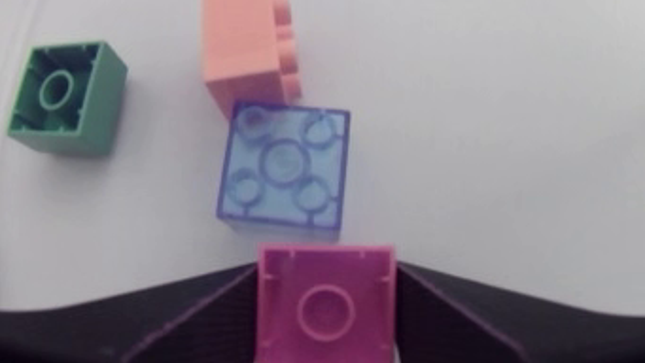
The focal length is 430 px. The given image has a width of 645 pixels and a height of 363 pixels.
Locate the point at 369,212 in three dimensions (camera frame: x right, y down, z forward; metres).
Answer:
(0.013, 0.009, 0.122)

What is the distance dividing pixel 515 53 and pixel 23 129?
16.2 centimetres

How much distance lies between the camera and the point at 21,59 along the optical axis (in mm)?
139

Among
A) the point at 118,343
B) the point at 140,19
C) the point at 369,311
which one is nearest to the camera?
the point at 118,343

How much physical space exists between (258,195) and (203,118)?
4.0cm

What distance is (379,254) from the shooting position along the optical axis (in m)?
0.094

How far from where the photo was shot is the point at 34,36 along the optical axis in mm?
141

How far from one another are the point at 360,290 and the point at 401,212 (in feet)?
0.117

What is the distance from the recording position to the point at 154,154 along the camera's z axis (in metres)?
0.127

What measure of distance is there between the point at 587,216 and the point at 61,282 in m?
0.171

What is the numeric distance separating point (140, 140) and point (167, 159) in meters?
0.012

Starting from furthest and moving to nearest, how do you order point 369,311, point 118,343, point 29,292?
point 29,292, point 369,311, point 118,343

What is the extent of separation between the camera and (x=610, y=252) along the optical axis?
11.6 cm

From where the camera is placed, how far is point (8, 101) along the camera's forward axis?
13.4 centimetres

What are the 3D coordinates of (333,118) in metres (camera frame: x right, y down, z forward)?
(0.003, -0.016, 0.110)

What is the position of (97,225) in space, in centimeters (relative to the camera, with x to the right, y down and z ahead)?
(-7.1, 1.5, 12.2)

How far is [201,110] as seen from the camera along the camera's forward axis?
13.1 centimetres

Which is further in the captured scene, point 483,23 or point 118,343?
point 483,23

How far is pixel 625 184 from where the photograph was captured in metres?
0.121

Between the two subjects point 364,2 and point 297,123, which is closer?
point 297,123

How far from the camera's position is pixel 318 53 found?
13.4cm

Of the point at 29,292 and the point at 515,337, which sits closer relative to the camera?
the point at 515,337

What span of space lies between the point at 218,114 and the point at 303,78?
1.14 inches
